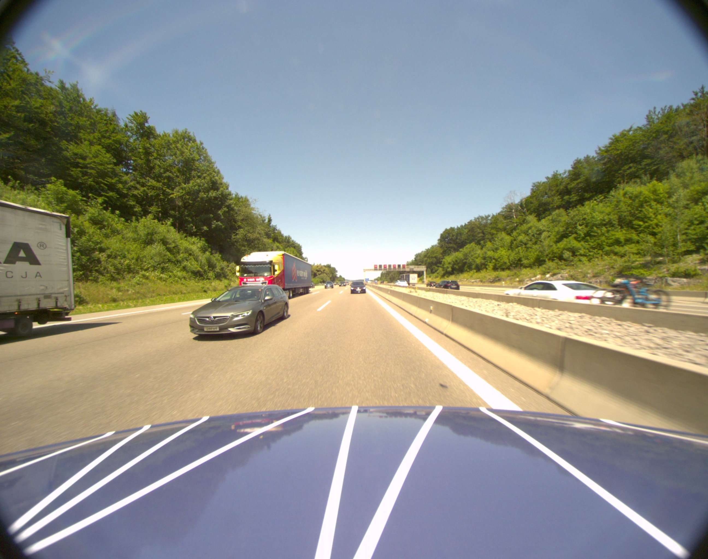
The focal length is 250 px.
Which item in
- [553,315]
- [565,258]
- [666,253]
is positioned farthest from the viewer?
[565,258]

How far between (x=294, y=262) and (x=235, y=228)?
46522 mm

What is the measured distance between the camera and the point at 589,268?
33589 mm

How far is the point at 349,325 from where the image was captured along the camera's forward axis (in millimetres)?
9067

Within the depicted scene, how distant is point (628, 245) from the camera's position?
31629mm

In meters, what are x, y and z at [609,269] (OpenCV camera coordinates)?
(31.64, -1.54, 30.96)

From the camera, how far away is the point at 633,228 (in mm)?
33353

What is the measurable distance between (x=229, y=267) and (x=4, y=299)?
129 ft

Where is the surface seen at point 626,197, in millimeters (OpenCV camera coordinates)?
(38114, -11872, 34956)

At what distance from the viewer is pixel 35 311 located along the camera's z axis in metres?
7.71

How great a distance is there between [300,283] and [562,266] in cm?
3869

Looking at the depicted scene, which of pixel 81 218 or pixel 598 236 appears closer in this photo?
pixel 81 218

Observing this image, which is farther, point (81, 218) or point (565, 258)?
point (565, 258)

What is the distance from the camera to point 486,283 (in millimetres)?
56194

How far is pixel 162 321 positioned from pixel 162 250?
22885mm

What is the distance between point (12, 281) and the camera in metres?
7.20

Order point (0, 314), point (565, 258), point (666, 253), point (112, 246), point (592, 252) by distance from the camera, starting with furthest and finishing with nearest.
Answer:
point (565, 258), point (592, 252), point (666, 253), point (112, 246), point (0, 314)

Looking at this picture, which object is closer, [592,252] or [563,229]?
[592,252]

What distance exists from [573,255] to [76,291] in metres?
53.0

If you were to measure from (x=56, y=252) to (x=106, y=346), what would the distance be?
4.30 meters

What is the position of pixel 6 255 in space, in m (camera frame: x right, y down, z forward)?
(-9.96, -0.76, 7.10)

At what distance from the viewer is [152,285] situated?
82.5 feet

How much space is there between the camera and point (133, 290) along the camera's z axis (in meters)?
22.5
